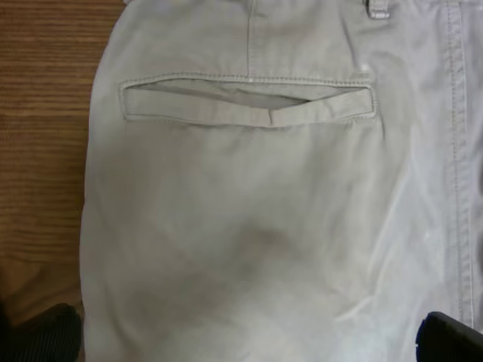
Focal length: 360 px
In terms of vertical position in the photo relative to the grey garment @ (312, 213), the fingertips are further down.
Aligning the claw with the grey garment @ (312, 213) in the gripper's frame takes 4cm to the right and 4cm down.
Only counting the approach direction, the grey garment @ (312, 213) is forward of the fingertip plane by 14cm.
